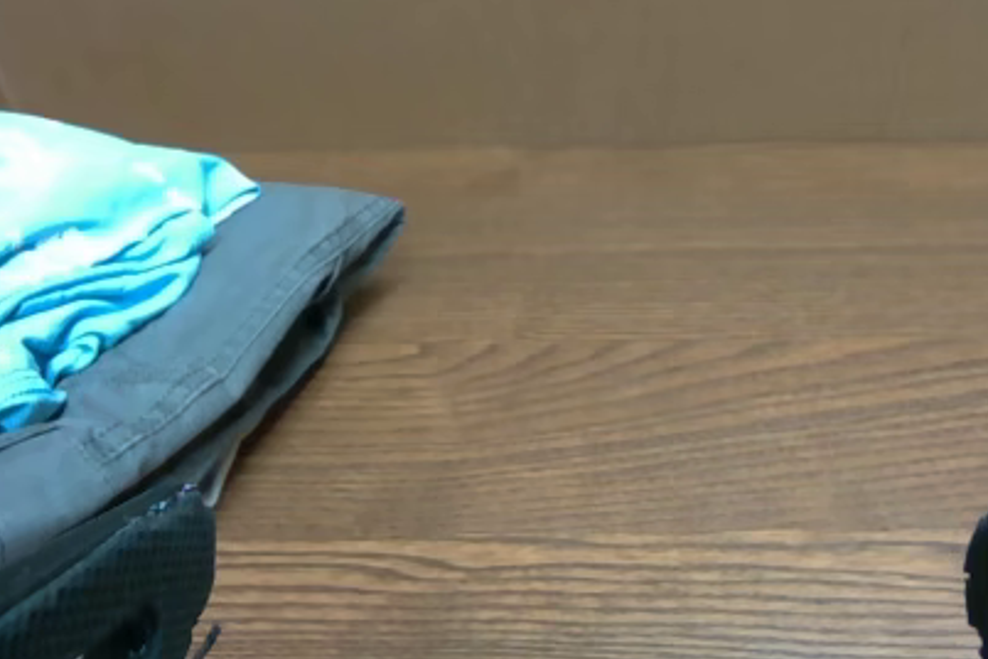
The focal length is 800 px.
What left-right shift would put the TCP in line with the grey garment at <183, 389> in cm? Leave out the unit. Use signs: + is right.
-14.9
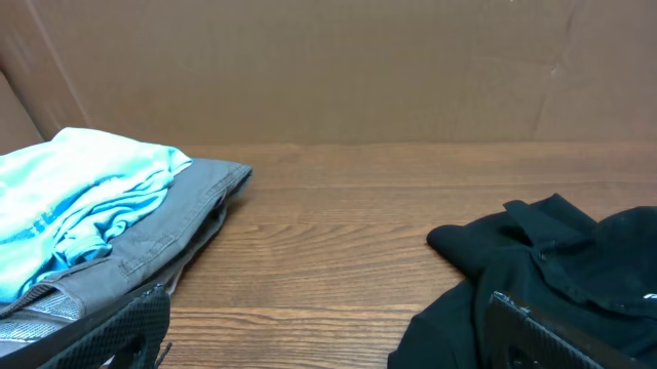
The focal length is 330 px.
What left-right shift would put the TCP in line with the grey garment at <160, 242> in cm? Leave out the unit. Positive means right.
-14.7
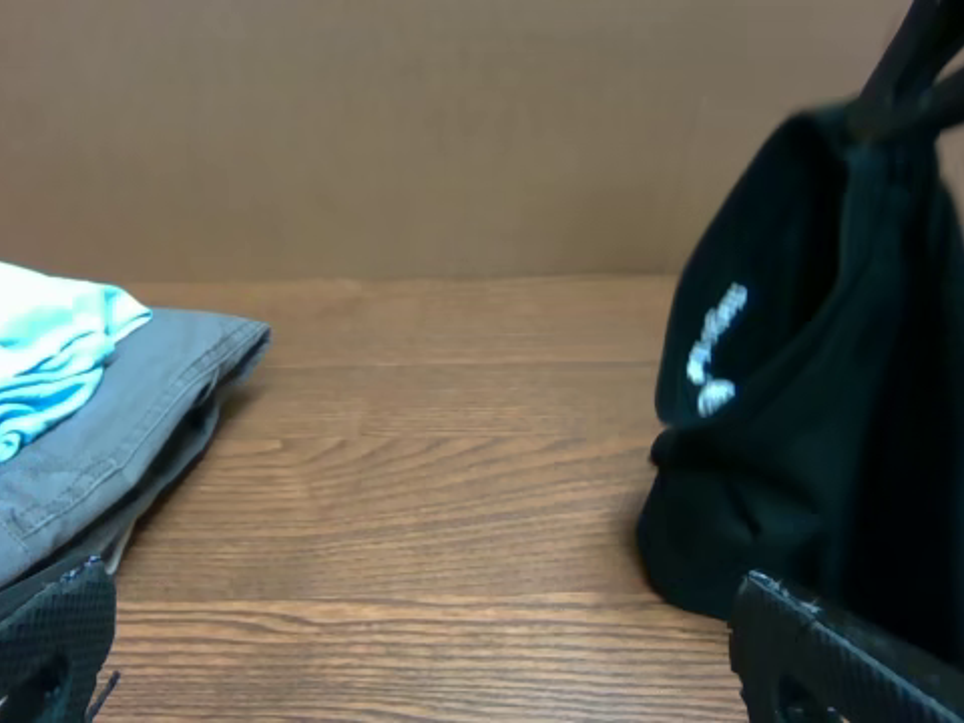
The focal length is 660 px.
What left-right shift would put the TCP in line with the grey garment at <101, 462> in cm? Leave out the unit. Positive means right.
-14.9
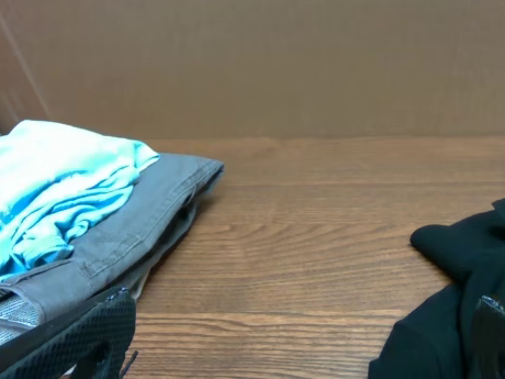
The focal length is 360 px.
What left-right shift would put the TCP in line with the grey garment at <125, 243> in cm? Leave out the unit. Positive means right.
-14.7
